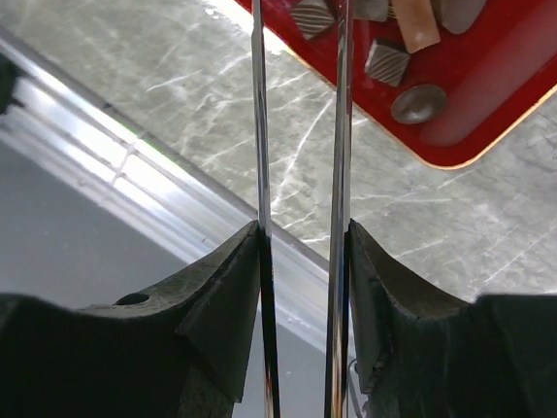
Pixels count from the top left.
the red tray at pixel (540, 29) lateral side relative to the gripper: right
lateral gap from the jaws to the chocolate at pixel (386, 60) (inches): right by 1.9
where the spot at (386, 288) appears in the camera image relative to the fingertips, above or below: below
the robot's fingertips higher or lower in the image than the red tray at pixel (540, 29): lower
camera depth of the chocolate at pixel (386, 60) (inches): 9.8
